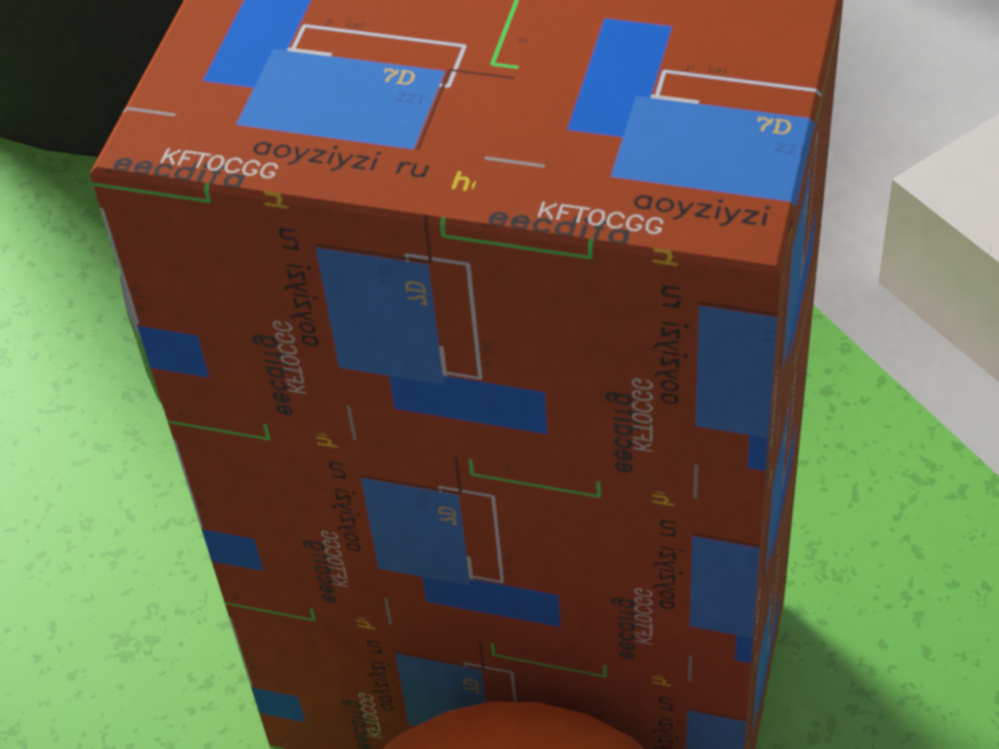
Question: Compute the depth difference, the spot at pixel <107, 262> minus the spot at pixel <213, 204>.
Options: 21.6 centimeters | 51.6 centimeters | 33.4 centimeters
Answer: 21.6 centimeters

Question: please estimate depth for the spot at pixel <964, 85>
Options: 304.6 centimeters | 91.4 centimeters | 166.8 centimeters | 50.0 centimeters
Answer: 50.0 centimeters

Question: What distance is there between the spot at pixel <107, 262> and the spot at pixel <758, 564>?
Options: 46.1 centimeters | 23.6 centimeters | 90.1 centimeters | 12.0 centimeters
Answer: 23.6 centimeters

